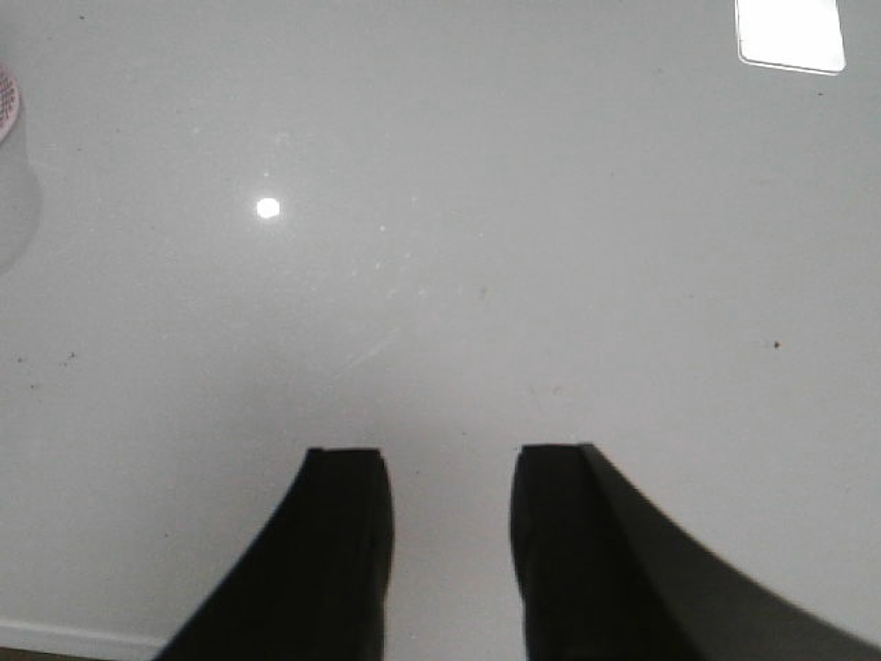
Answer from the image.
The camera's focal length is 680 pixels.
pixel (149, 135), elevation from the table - 0 mm
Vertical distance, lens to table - 316 mm
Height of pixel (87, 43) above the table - 0 mm
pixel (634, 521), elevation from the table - 232 mm
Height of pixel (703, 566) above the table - 239 mm
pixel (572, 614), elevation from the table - 236 mm
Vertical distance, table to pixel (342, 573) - 234 mm
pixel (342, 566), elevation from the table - 233 mm
